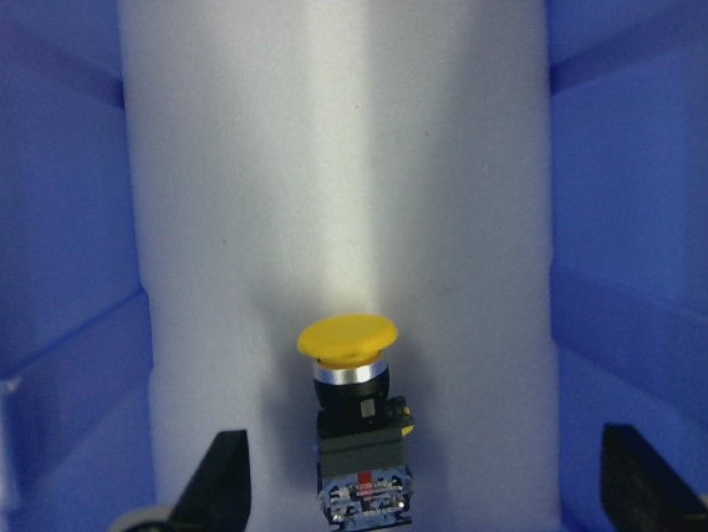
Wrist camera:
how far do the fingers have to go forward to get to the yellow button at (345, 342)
58 mm
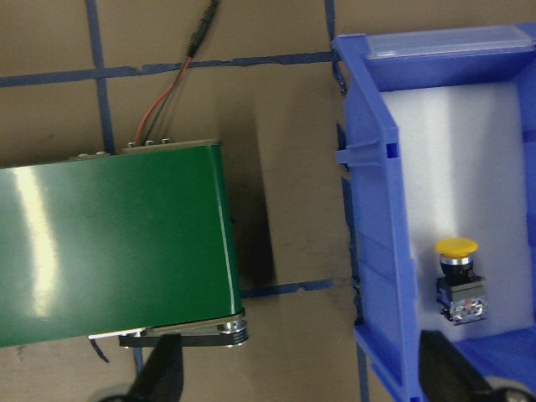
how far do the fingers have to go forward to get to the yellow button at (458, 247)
208 mm
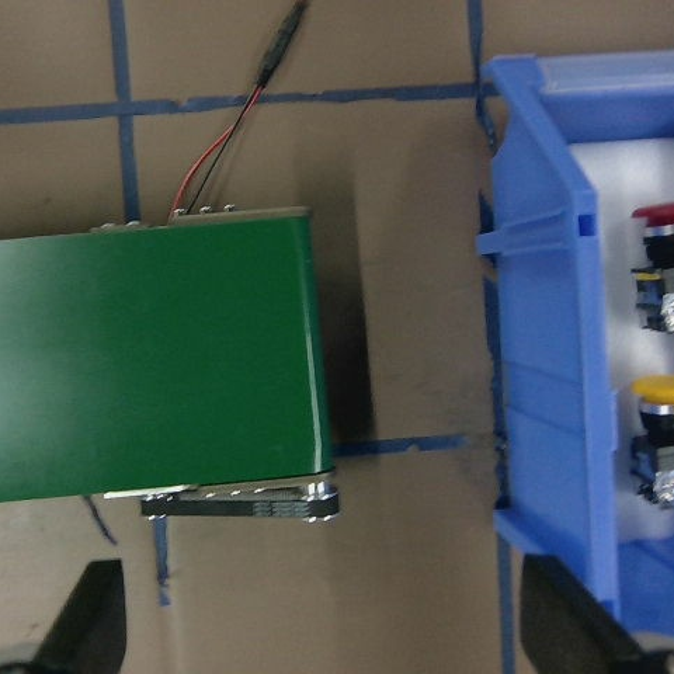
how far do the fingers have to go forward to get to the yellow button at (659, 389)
237 mm
